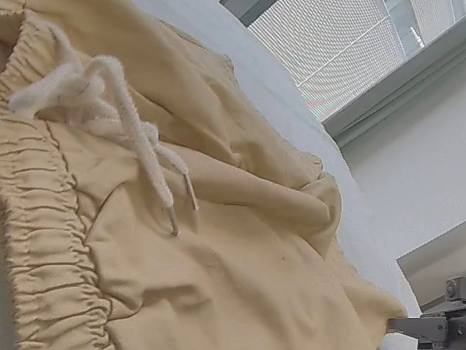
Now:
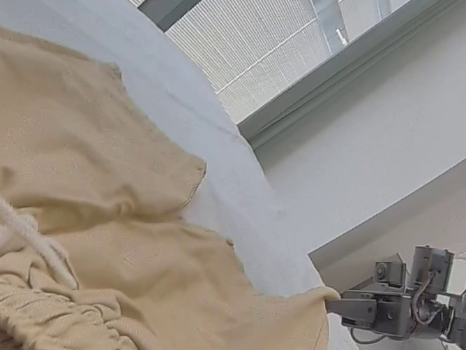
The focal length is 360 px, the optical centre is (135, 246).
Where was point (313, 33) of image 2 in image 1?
[385, 33]
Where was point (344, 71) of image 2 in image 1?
[422, 72]
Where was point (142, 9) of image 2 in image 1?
[223, 4]
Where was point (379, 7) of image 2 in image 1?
[453, 4]
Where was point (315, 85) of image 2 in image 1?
[393, 87]
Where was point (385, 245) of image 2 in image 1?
out of view
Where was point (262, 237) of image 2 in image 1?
[362, 243]
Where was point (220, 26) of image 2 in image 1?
[295, 26]
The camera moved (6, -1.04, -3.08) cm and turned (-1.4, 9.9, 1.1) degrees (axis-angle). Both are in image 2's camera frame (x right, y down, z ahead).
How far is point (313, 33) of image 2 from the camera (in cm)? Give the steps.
Match in image 1: (385, 33)
Lens distortion: too large to triangulate
Depth ≈ 162.9 cm
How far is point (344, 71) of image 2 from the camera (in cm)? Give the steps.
Match in image 1: (422, 72)
Lens distortion: too large to triangulate
Depth ≈ 171.6 cm
